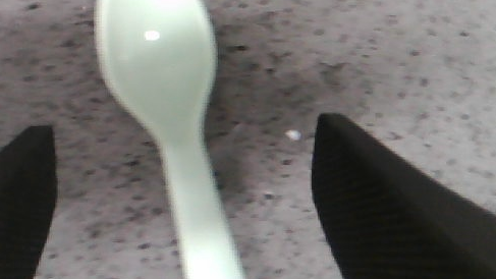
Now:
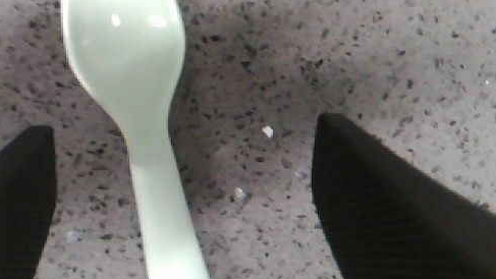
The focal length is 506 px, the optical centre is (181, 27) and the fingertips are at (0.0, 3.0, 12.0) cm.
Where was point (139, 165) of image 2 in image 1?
[175, 174]
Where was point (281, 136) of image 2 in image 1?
[306, 139]
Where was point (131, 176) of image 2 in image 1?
[166, 185]
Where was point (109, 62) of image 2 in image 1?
[145, 77]
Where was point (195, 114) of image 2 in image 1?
[223, 122]
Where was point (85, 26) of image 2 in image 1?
[121, 44]
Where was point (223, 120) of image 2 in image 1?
[250, 127]
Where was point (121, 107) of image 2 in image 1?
[157, 120]
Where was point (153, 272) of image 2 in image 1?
[190, 274]
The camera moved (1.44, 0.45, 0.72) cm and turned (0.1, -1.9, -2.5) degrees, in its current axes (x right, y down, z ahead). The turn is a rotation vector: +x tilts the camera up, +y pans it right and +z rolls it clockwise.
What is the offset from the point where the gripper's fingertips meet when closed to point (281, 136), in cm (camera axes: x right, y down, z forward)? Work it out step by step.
Match in image 1: (306, 139)
Lens distortion: small
With the camera's turn undone = (306, 139) rotated by (-0.1, 1.9, 2.5) degrees = (319, 147)
Shift in x = 319 - 281 = 38 px
Pixels from centre = 319 - 181 = 138 px
Depth = (focal length * move right - pixels from centre * move ahead) / shift = (506 * 1.44 - 138 * 0.72) / 38 = (728.64 - 99.36) / 38 = 629.28 / 38 = 16.6 cm
Right of the camera = (x - centre x) * depth / focal length = (281 - 181) * 16.6 / 506 = 3.3 cm
Down from the camera = (y - centre y) * depth / focal length = (136 - 27) * 16.6 / 506 = 3.6 cm
From the fingertips = (right, down, depth) - fingertips = (3.3, 3.6, 16.6) - (0.0, 3.0, 12.0) = (3.3, 0.6, 4.6) cm
Would closing now pinch that exact spot? no
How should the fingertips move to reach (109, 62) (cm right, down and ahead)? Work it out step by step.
Match in image 1: (145, 77)
Lens distortion: small
With the camera's turn undone = (145, 77) rotated by (-0.1, 1.9, 2.5) degrees = (160, 77)
Shift in x = 160 - 109 = 51 px
Pixels from centre = 160 - 181 = -21 px
Depth = (focal length * move right - pixels from centre * move ahead) / shift = (506 * 1.44 - (-21) * 0.72) / 51 = (728.64 - (-15.12)) / 51 = 743.76 / 51 = 14.6 cm
Right of the camera = (x - centre x) * depth / focal length = (109 - 181) * 14.6 / 506 = -2.1 cm
Down from the camera = (y - centre y) * depth / focal length = (62 - 27) * 14.6 / 506 = 1.0 cm
From the fingertips = (right, down, depth) - fingertips = (-2.1, 1.0, 14.6) - (0.0, 3.0, 12.0) = (-2.1, -2.0, 2.6) cm
Would closing now pinch that exact spot? no
